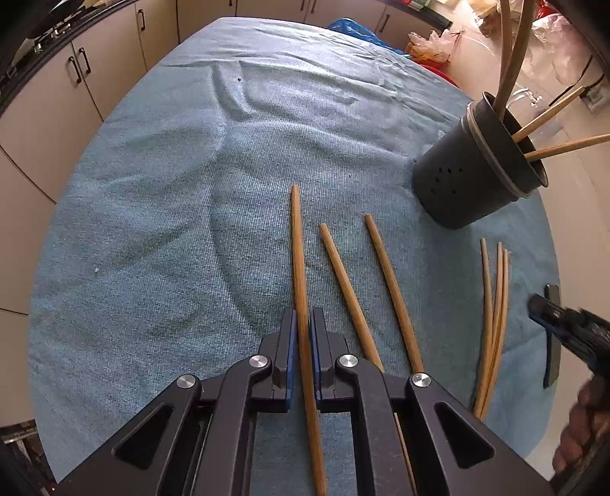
Q1. I need the actual distance from the spot at pixel column 115, row 209 to the blue cloth at column 152, row 229, not the on-screen one.
A1. 37 mm

Q2. I need the actual distance from the spot at pixel column 462, row 104 to the spot at pixel column 421, row 377, not the on-screen one.
A2. 472 mm

Q3. I need the actual distance from the spot at pixel column 443, row 124 to the spot at pixel column 423, row 180, not the on-screen one.
A3. 160 mm

Q4. I need the actual distance from the spot at pixel column 121, row 321 to the spot at pixel column 459, row 369, not the on-screen one.
A4. 240 mm

Q5. What's the camera depth reading for the blue cloth at column 152, row 229?
A5. 123 mm

Q6. Estimate the distance from the camera to the spot at pixel column 462, row 104.
A6. 294 mm

